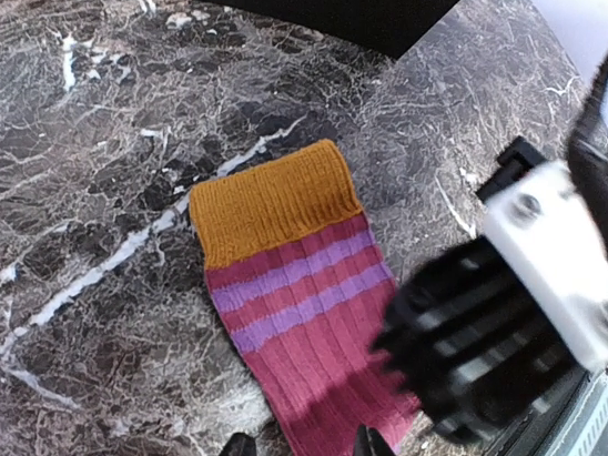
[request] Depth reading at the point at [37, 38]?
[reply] I'd estimate 0.159 metres.
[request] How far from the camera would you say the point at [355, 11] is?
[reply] Looks like 0.221 metres.
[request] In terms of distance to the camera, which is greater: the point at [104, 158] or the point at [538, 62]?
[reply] I'd go with the point at [538, 62].
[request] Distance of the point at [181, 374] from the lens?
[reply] The point at [181, 374] sits about 0.150 metres away.
